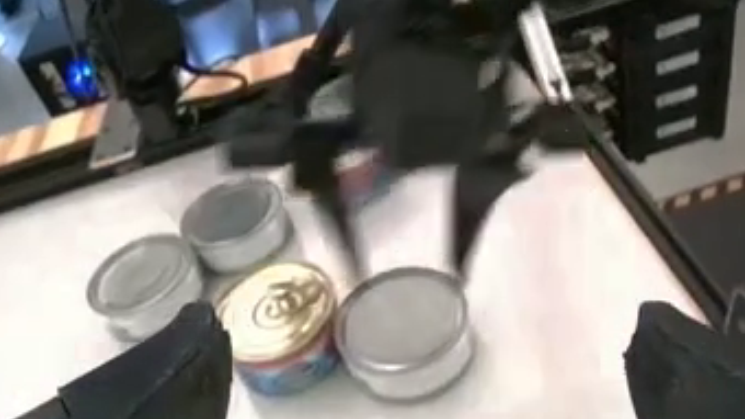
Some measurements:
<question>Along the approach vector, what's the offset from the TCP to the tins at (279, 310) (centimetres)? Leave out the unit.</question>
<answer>32.4</answer>
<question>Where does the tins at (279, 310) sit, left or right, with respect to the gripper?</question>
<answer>left</answer>
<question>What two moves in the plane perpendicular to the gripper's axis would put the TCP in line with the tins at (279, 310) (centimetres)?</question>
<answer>left by 6.6, then down by 16.3</answer>
